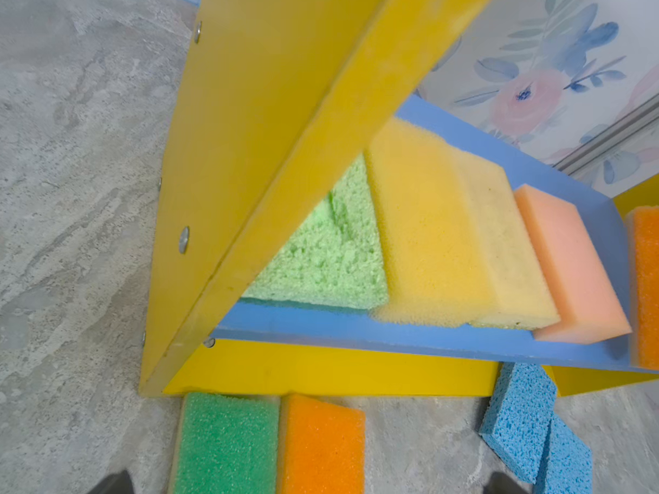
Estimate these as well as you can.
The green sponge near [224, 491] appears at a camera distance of 21 centimetres.
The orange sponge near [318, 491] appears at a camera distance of 25 centimetres.
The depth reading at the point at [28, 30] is 31 centimetres.
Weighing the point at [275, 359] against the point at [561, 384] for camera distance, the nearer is the point at [275, 359].
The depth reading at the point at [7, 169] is 25 centimetres.
